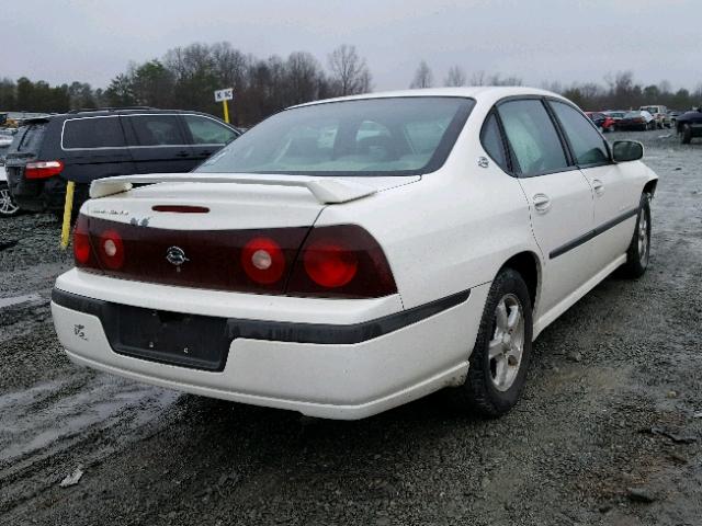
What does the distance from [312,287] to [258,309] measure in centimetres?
20

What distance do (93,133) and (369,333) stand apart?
7.86 m

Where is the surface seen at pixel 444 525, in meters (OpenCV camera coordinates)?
(0.32, 0.89, 2.21)

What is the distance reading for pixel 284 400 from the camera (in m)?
2.23

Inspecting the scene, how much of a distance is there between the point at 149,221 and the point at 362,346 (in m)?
0.99

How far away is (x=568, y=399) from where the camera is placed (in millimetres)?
3139

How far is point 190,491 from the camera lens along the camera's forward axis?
248cm

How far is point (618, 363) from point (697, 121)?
2655 centimetres

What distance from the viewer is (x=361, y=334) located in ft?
6.93

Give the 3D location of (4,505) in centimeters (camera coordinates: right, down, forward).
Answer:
(-129, 90, 244)

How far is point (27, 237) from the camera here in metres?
9.17

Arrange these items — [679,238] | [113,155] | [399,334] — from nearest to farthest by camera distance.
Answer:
1. [399,334]
2. [679,238]
3. [113,155]

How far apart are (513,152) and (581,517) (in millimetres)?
1713

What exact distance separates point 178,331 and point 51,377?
5.66 feet

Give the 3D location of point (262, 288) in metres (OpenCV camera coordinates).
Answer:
(-0.31, 0.09, 2.27)

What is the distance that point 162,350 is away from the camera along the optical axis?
2.45 m

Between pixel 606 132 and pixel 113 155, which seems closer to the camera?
pixel 113 155

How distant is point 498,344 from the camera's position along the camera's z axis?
2912 millimetres

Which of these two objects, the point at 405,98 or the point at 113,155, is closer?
the point at 405,98

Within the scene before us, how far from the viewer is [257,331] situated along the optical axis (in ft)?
7.20

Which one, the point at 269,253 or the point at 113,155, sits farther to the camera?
the point at 113,155

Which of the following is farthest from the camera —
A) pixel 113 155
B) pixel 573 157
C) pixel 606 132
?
pixel 606 132

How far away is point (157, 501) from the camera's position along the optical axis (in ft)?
7.98
